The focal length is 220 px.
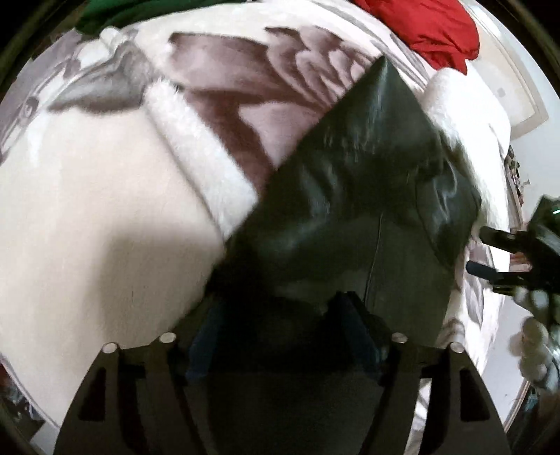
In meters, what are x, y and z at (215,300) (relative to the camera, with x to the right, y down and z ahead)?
(-0.033, 0.033, 0.105)

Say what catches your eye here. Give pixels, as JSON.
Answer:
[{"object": "green cloth", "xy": [133, 14]}, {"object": "red cloth", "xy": [429, 31]}]

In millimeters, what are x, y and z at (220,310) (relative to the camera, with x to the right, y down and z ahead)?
(-31, 39, 106)

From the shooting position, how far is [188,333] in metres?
0.075

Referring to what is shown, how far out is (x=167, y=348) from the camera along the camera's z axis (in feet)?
0.209

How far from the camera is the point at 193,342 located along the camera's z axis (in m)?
0.070

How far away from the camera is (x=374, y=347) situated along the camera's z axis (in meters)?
0.068

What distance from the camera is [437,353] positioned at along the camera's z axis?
6.2 centimetres

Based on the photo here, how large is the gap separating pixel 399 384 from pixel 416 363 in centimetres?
1.3

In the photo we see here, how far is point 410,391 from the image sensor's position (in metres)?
0.043

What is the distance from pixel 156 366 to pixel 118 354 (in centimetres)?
2.1

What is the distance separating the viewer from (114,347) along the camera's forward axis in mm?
59

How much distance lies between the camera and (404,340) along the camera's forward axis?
6.8cm
